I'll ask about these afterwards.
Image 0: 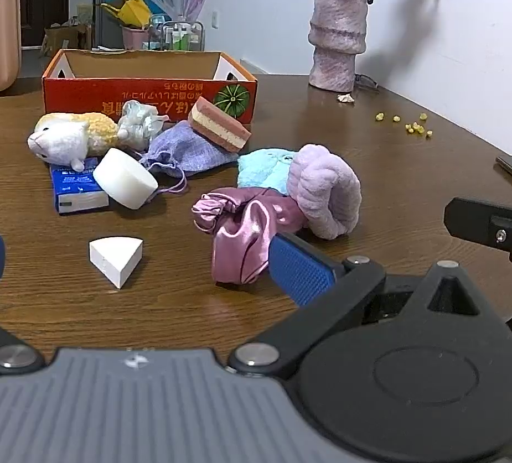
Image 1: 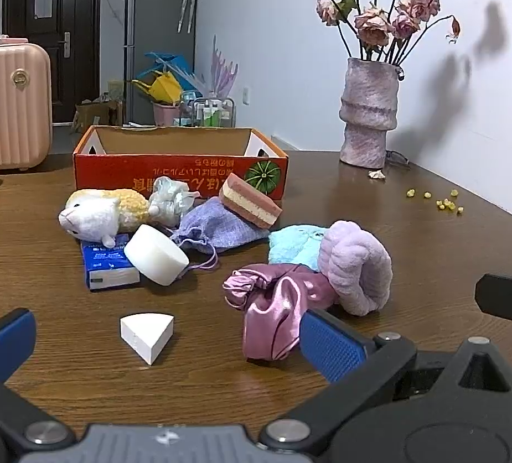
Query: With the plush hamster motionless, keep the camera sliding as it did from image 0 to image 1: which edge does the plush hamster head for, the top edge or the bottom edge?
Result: the bottom edge
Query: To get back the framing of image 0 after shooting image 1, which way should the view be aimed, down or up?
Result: down
